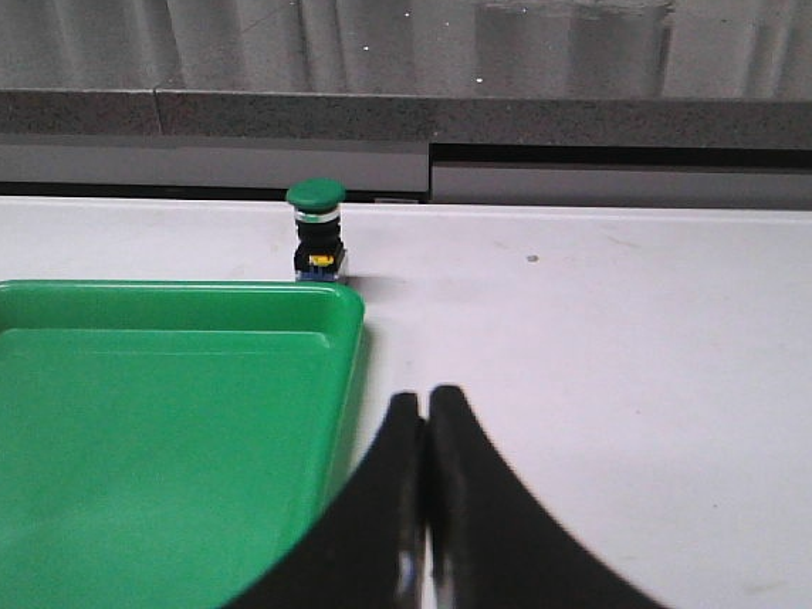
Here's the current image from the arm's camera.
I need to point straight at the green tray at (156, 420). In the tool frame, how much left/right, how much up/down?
143 mm to the left, 143 mm down.

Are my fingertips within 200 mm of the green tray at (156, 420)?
No.

